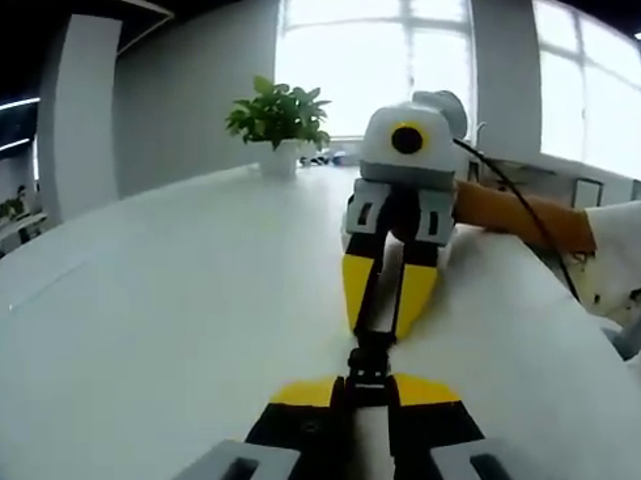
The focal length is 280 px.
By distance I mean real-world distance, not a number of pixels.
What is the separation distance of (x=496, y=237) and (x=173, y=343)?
1.214 ft

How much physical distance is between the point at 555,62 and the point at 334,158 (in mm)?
2288

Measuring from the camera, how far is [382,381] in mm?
119

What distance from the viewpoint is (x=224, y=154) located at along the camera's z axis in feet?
8.241

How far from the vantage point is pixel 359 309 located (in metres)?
0.168

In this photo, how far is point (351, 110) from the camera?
85.29 inches

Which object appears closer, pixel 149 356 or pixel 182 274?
pixel 149 356

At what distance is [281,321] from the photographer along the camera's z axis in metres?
0.184

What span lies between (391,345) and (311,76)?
2.490 m

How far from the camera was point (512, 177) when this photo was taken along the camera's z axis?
6.086 ft

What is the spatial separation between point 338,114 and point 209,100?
4.287ft

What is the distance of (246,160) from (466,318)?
257.1cm

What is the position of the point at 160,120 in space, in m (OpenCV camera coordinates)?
(-1.874, -1.349, 2.577)

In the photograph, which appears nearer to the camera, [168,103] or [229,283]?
[229,283]

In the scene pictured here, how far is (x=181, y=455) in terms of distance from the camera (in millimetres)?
85

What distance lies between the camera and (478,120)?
1.823 meters

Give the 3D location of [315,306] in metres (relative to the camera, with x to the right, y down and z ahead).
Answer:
(-0.004, 0.049, 0.200)

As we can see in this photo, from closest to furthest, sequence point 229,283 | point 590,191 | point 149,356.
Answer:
point 149,356, point 229,283, point 590,191

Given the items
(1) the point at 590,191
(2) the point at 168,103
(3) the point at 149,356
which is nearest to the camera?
(3) the point at 149,356

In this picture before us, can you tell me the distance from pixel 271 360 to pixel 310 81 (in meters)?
2.483

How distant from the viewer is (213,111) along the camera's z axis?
2.385 m

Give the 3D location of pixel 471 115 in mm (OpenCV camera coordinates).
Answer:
(1204, -1044, 1865)

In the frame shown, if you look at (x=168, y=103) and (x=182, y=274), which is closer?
(x=182, y=274)
